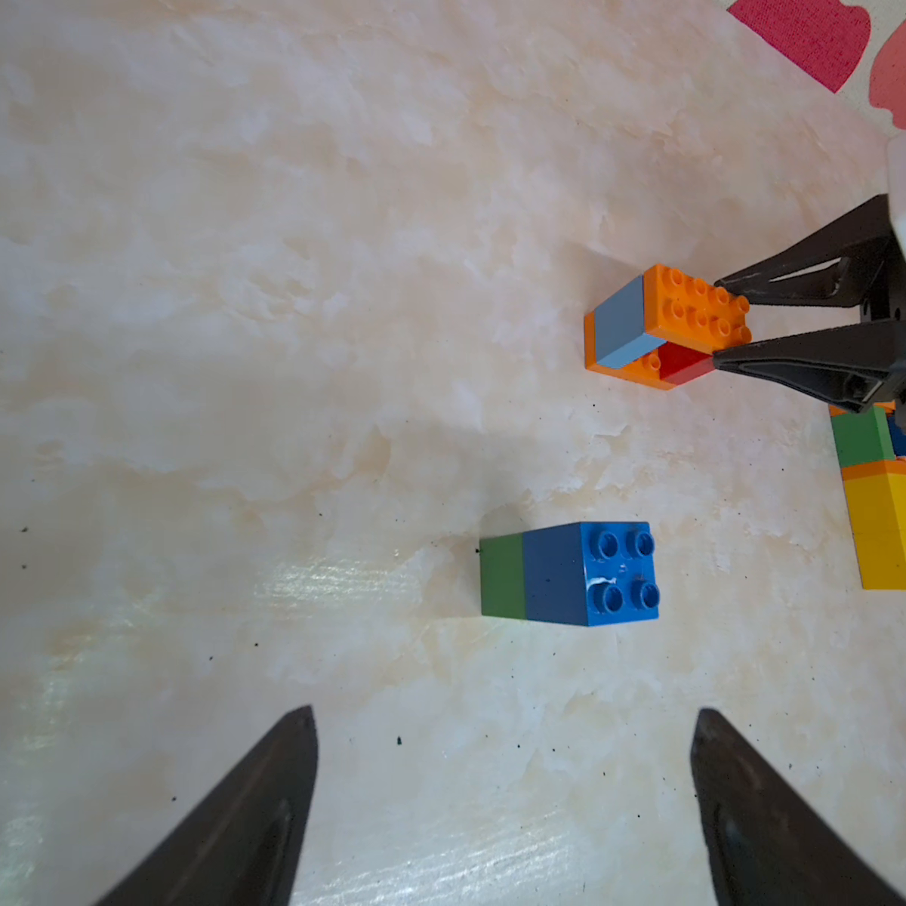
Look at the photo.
Query: Report fingertip-to-green brick at (501, 552) range. A rough figure will do.
Result: 5 inches
Query: Break down the path from the hand to the orange brick at (692, 315) into its three gripper-frame parts. A rough figure will do.
Result: right: 4 inches; up: 1 inch; forward: 7 inches
Query: Determine the axial distance between the fingertips and the dark blue lego brick at (587, 561). A rough figure will do.
Result: 3 inches
